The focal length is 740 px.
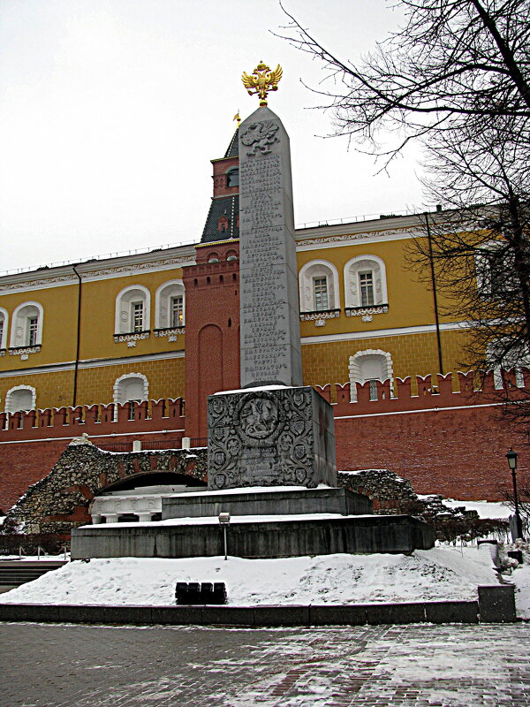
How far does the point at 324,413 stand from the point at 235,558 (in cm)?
326

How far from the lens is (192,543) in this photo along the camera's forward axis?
9883 mm

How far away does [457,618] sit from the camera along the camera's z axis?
741 cm

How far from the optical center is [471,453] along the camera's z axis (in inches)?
942

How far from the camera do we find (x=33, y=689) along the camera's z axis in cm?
525

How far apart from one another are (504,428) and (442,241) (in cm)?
1520

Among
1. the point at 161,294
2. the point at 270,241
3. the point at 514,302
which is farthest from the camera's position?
the point at 161,294

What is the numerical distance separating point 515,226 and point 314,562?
473cm

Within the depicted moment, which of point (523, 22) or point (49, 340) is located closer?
point (523, 22)

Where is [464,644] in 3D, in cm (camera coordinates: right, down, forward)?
(165, 241, 610)

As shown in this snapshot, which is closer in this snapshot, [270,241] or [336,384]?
[270,241]

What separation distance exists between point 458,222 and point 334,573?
190 inches

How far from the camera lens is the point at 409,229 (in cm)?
3447

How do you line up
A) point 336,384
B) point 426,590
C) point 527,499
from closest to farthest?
1. point 426,590
2. point 527,499
3. point 336,384

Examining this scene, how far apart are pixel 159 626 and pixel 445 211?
695 cm

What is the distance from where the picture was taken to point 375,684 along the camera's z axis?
193 inches

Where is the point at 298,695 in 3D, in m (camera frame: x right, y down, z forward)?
(0.21, 2.21, 4.76)

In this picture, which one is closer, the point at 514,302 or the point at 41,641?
the point at 41,641

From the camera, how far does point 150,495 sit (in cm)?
2491

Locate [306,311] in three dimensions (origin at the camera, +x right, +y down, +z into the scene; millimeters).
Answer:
(1948, -1990, 34906)

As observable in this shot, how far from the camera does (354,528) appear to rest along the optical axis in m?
9.34

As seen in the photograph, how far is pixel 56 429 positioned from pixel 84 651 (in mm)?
24310

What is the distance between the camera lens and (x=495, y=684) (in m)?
4.77
